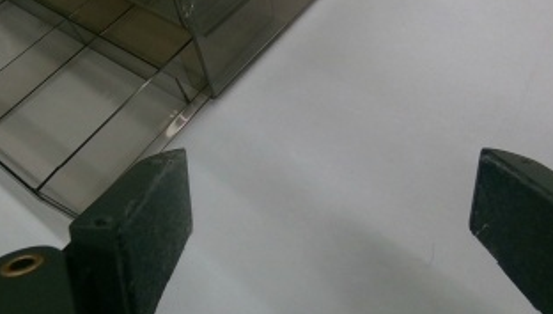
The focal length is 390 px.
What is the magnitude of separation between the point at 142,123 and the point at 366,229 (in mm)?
109

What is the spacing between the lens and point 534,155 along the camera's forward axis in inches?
6.21

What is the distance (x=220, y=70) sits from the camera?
17.4 centimetres

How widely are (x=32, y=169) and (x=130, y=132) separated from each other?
0.042 meters

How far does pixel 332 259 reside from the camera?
0.144 meters

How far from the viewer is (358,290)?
13.8cm

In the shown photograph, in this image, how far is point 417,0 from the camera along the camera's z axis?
21.2 centimetres

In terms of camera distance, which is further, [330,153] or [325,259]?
[330,153]

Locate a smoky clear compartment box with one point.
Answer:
[119, 36]

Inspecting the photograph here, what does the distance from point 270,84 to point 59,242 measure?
0.111 m

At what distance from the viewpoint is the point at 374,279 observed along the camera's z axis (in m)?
0.139

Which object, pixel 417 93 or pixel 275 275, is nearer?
pixel 275 275

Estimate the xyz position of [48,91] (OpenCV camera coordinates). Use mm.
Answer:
(-110, -32, 192)

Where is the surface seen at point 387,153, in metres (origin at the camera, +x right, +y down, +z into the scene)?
(0.048, -0.002, 0.165)

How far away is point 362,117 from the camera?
0.175m

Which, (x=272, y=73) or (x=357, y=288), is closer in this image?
(x=357, y=288)

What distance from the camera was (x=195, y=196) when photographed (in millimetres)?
163
